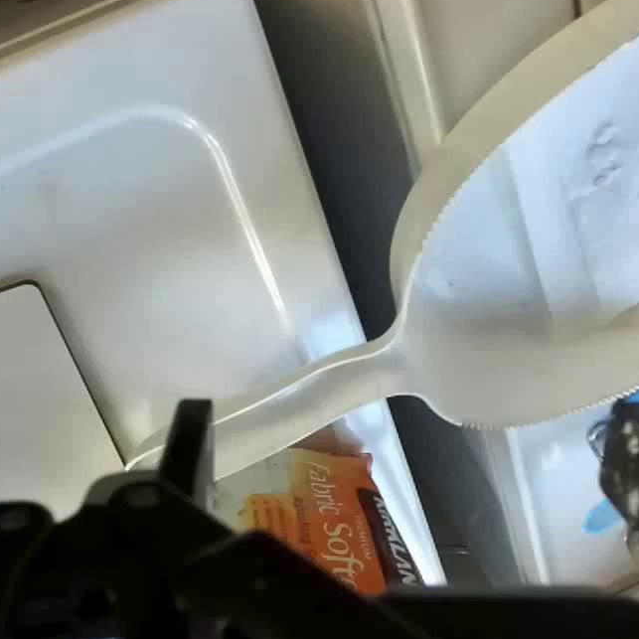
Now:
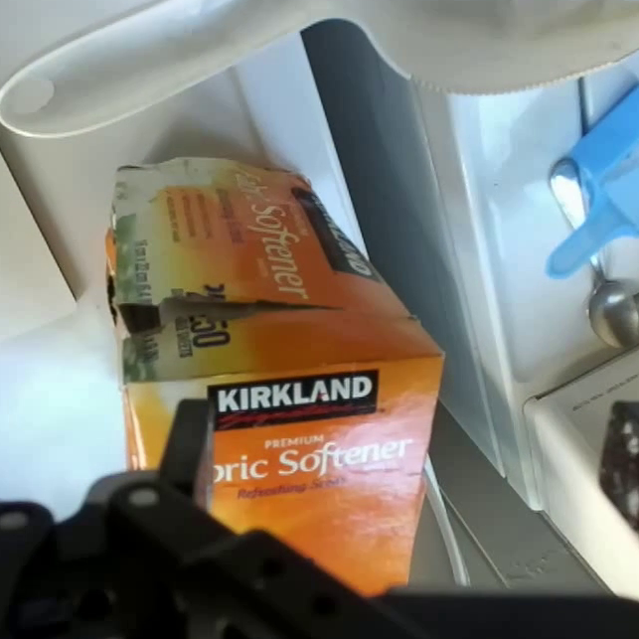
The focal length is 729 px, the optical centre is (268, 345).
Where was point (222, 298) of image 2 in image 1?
out of view
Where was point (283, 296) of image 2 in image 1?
out of view
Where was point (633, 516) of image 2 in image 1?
on the gripper
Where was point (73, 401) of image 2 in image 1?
hidden
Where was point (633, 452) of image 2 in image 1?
on the gripper
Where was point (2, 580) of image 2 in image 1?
on the gripper
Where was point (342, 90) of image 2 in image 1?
hidden
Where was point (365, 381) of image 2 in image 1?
out of view
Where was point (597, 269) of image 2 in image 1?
hidden
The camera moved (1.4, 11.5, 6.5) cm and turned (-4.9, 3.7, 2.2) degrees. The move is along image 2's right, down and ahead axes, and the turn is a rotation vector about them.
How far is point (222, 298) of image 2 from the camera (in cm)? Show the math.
In image 1: out of view, so can't triangulate
Estimated depth ≈ 24.1 cm
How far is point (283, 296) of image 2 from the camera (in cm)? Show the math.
In image 1: out of view, so can't triangulate
Estimated depth ≈ 25.0 cm
